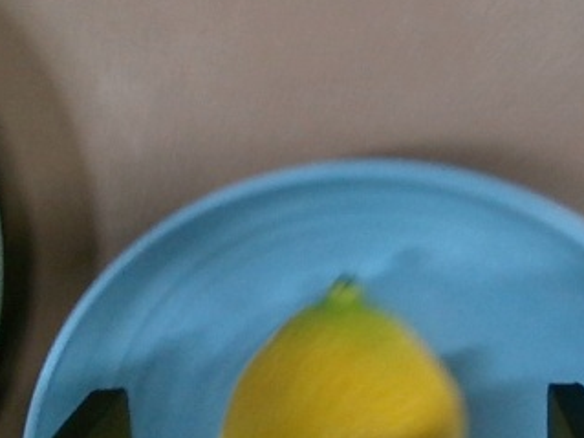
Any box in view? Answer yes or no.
no
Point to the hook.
I can't see the hook here.
